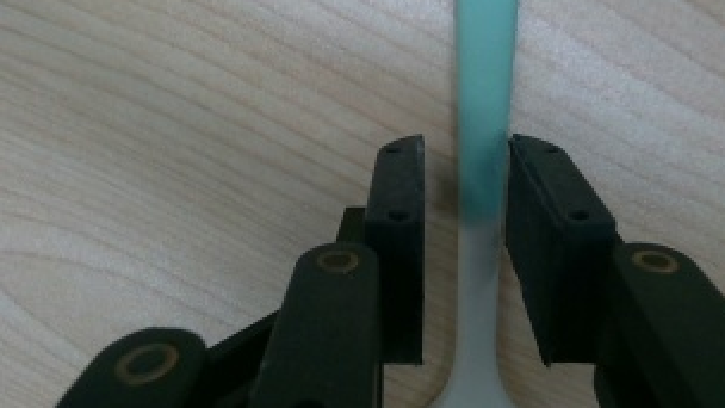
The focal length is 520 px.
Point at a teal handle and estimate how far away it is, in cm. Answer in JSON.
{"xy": [485, 122], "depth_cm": 9.9}
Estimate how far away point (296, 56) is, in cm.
11.4
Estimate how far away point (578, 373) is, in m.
0.123
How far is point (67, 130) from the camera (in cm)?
11.7
